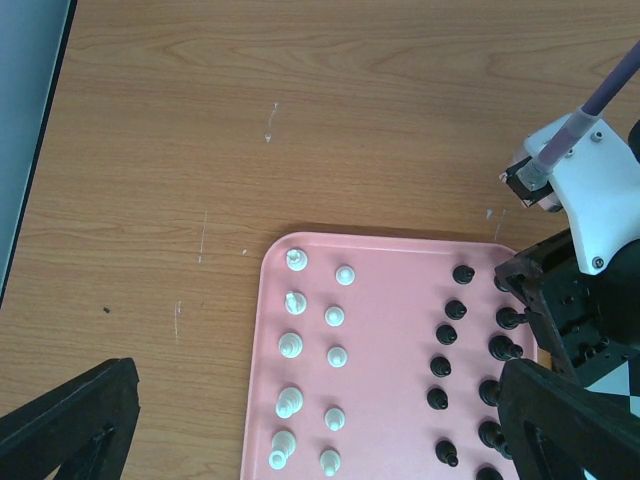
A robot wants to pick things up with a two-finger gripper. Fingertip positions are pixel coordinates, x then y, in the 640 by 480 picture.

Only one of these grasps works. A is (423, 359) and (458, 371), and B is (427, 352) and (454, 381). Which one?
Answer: A

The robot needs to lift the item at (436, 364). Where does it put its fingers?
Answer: [[405, 354], [476, 380]]

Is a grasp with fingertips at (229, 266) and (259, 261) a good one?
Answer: No

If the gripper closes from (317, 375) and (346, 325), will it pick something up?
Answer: No

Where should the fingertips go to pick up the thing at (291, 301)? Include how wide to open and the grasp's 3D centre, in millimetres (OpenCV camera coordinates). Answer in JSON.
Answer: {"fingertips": [[290, 326], [302, 281]], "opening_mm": 37, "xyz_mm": [-16, 51, 321]}

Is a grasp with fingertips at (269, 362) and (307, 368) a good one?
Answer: No

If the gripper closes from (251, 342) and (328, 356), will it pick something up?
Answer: No

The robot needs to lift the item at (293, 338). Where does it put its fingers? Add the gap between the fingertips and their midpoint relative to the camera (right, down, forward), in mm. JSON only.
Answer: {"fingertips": [[270, 341], [310, 349]], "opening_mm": 33, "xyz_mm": [-21, 84, 320]}

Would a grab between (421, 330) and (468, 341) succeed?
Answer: Yes

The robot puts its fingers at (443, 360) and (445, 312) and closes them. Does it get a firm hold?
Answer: No

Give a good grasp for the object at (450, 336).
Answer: [[428, 330], [461, 340]]

